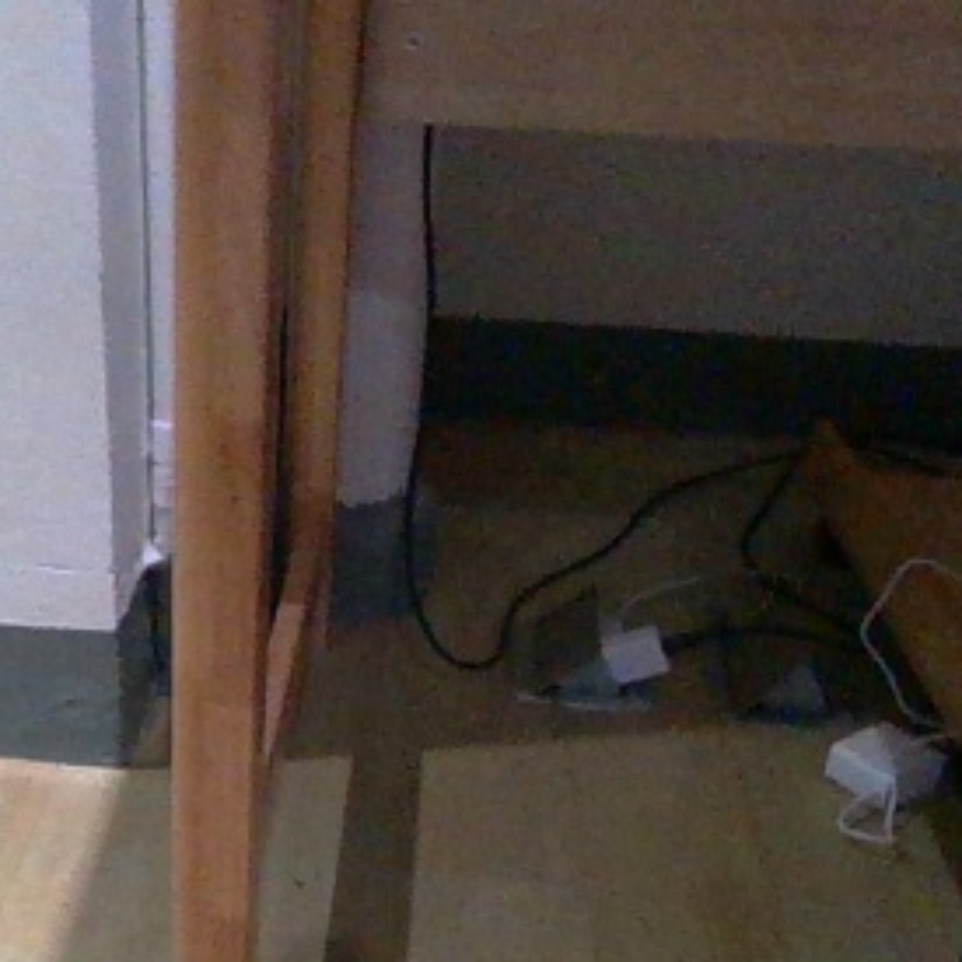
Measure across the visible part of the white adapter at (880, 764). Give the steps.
Physical size ≈ 7.3 cm
Edge pixels: (830, 747), (936, 783)
Size in pixels = √((936 - 830)² + (783 - 747)²) = 112 px
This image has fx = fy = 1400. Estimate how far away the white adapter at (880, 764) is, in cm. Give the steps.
Distance = focal length × physical size / size in pixels = 1400 × 7.3 / 112 = 91.2 cm
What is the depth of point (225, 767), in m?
0.585
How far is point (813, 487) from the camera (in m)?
1.321
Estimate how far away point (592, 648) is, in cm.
112.3
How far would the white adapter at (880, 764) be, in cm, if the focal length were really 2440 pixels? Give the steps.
Distance = focal length × physical size / size in pixels = 2440 × 7.3 / 112 = 159.0 cm
